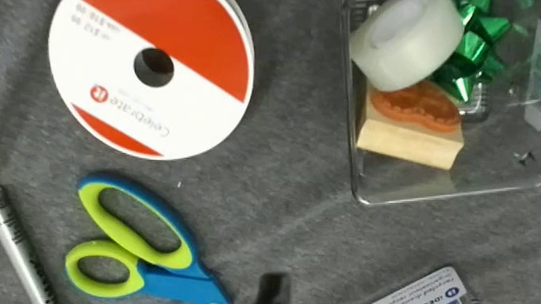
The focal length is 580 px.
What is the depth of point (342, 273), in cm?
40.3
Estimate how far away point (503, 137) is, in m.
0.34
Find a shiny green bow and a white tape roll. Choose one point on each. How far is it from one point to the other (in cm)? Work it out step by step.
Shiny green bow: pixel (474, 51), depth ≈ 30.3 cm
White tape roll: pixel (408, 36), depth ≈ 26.3 cm
Gap across the image ≈ 3.9 cm
Depth gap = 30.3 - 26.3 = 4.0 cm
Total distance = sqrt(gap across the image^2 + depth gap^2) = sqrt(3.9^2 + 4.0^2) = 5.6 cm
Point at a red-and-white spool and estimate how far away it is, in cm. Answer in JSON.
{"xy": [196, 114], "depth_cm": 30.9}
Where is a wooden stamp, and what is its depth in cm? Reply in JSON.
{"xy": [410, 137], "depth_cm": 28.9}
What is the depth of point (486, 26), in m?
0.30
